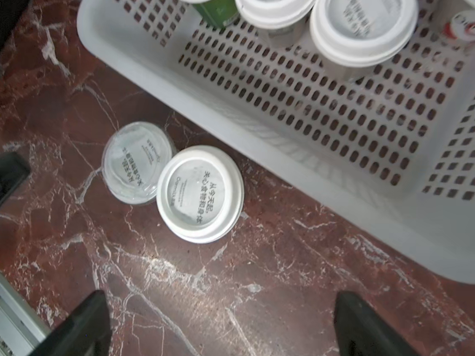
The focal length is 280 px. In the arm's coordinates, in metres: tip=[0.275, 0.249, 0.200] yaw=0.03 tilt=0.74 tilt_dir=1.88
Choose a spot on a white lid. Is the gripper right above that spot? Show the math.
White lid: at (200, 196)
Where the gripper would land: (268, 250)
Error right in the picture ≈ -0.048 m
Error up in the picture ≈ 0.042 m
Picture right, in the arm's axes = (cos(yaw), sin(yaw)) = (cos(0.03), sin(0.03)) = (1.000, 0.030)
Picture up, in the arm's axes = (-sin(yaw), cos(yaw)) = (-0.030, 1.000)
Move = error right × picture right + error up × picture up = -0.048 × (1.000, 0.030) + 0.042 × (-0.030, 1.000) = (-0.049, 0.041) m
New position = tip + move = (0.275, 0.249) + (-0.049, 0.041) = (0.226, 0.290) m
Distance to move = √((-0.049)² + 0.041²) = 0.064 m
Lined up (within 0.02 m)? 0.064 ≥ 0.02, so no
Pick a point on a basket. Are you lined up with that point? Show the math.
Basket: at (456, 152)
Where the gripper would land: (268, 250)
Error right in the picture ≈ 0.150 m
Error up in the picture ≈ 0.076 m
Picture right, in the arm's axes = (cos(yaw), sin(yaw)) = (cos(0.03), sin(0.03)) = (1.000, 0.030)
Picture up, in the arm's axes = (-sin(yaw), cos(yaw)) = (-0.030, 1.000)
Move = error right × picture right + error up × picture up = 0.150 × (1.000, 0.030) + 0.076 × (-0.030, 1.000) = (0.148, 0.081) m
New position = tip + move = (0.275, 0.249) + (0.148, 0.081) = (0.423, 0.330) m
Distance to move = √(0.148² + 0.081²) = 0.169 m
Lined up (within 0.02 m)? 0.169 ≥ 0.02, so no
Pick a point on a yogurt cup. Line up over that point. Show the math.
Yogurt cup: at (366, 8)
Where the gripper would land: (268, 250)
Error right in the picture ≈ 0.085 m
Error up in the picture ≈ 0.170 m
Picture right, in the arm's axes = (cos(yaw), sin(yaw)) = (cos(0.03), sin(0.03)) = (1.000, 0.030)
Picture up, in the arm's axes = (-sin(yaw), cos(yaw)) = (-0.030, 1.000)
Move = error right × picture right + error up × picture up = 0.085 × (1.000, 0.030) + 0.170 × (-0.030, 1.000) = (0.080, 0.173) m
New position = tip + move = (0.275, 0.249) + (0.080, 0.173) = (0.355, 0.422) m
Distance to move = √(0.080² + 0.173²) = 0.191 m
Lined up already (within 0.02 m)? 0.191 ≥ 0.02, so no
